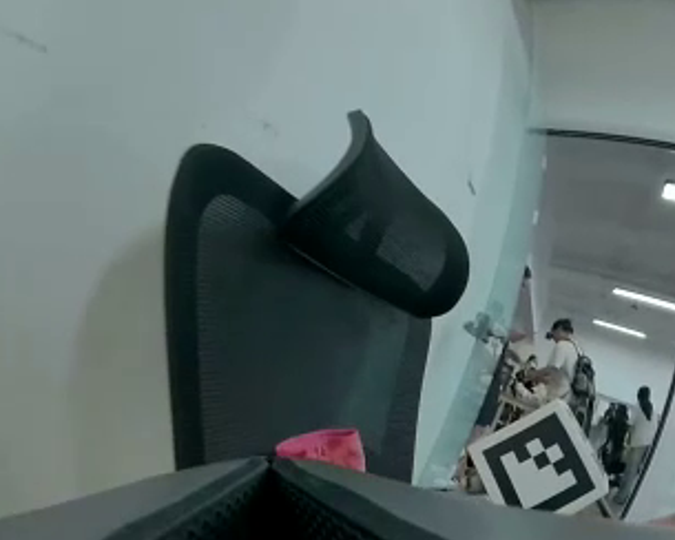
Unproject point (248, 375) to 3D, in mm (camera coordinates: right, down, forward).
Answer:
(-82, 101, 299)

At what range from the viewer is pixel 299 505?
0.08m

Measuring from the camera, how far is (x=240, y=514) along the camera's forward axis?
7.9 centimetres

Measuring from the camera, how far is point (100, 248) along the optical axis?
0.847ft

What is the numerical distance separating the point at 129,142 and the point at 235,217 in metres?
0.13

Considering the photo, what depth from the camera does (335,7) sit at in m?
0.48

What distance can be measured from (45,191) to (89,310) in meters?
0.12

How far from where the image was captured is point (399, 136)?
26.41 inches

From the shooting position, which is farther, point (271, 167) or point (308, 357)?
point (271, 167)

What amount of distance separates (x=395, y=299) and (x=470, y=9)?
109.5 cm

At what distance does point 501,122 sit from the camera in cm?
128.7

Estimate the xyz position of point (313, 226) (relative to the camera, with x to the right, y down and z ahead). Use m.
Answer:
(-0.021, -0.038, 0.296)

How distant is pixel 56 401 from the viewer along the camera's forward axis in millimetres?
226

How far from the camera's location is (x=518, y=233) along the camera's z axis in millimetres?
1608

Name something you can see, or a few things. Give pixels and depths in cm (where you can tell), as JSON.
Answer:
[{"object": "chair", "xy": [299, 317], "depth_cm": 36.1}, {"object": "pink cloth", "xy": [322, 452]}]

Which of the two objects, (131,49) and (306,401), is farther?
(306,401)

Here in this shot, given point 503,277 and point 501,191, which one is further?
point 503,277

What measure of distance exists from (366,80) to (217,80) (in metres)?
0.31
